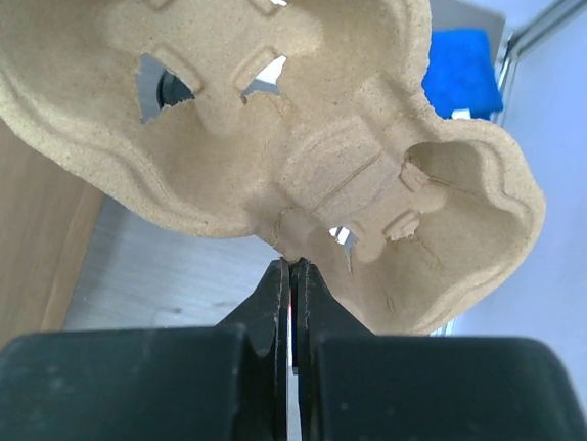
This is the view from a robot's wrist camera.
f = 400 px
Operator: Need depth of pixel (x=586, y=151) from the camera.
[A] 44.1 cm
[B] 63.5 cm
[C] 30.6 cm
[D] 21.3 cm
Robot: A
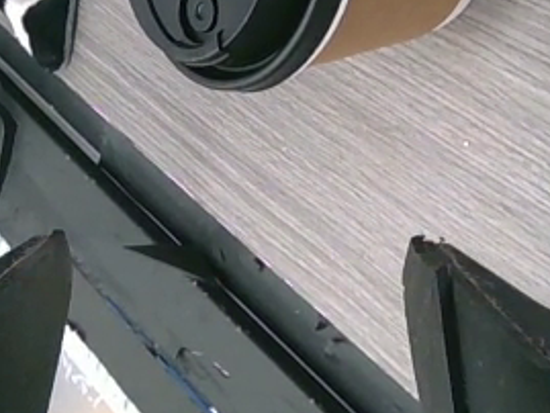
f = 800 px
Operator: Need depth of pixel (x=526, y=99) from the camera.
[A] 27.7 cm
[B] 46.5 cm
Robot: A
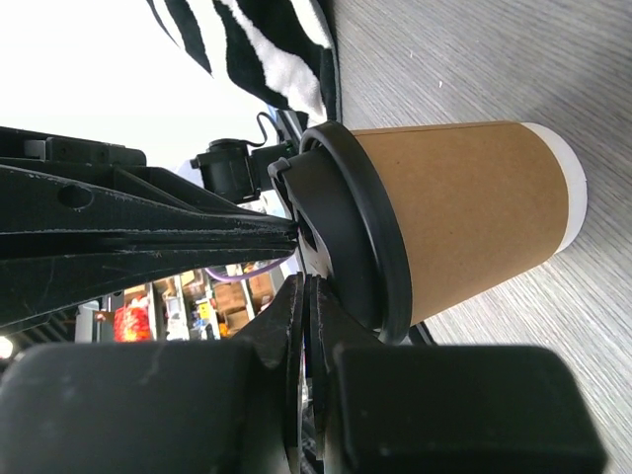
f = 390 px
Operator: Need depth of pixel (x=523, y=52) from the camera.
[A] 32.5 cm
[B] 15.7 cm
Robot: B
